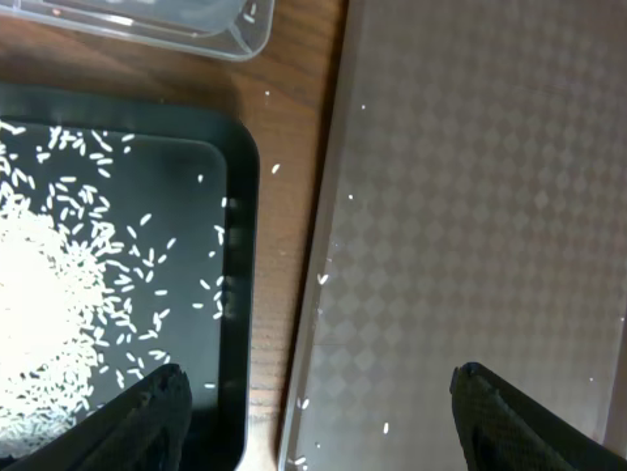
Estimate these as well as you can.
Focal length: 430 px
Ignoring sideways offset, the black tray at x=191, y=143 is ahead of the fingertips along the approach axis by 15.5 centimeters.
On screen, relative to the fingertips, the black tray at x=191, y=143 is higher.
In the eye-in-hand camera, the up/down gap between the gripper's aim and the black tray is 1.7 centimeters up.
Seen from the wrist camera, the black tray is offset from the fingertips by 6.7 centimeters to the left.
